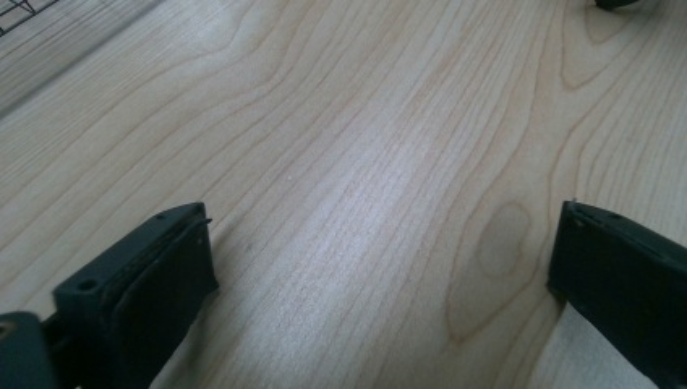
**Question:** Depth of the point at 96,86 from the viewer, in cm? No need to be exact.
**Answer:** about 13 cm

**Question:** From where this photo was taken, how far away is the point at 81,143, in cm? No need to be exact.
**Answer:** about 12 cm

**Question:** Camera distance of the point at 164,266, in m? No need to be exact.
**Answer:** about 0.07 m

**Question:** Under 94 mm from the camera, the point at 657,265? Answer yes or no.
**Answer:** yes

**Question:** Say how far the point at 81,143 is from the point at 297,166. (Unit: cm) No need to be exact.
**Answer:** about 7 cm

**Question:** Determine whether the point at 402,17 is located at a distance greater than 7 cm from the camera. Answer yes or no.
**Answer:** yes

